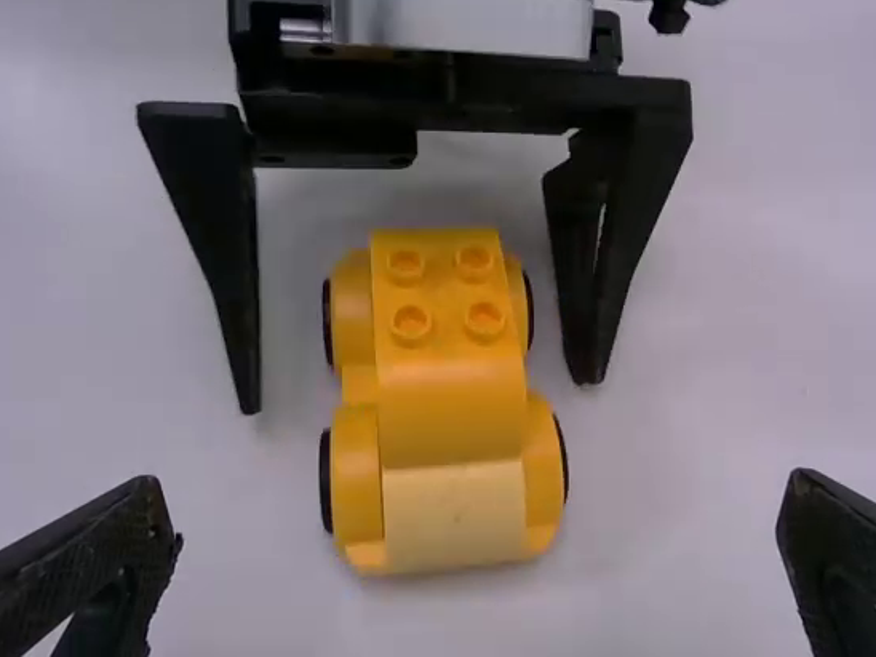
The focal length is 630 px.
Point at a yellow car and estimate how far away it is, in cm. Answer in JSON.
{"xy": [448, 416], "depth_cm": 13.9}
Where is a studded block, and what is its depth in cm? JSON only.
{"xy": [410, 320], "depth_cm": 15.0}
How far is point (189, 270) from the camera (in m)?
0.22
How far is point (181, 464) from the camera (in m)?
0.17
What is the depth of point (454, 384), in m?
0.14
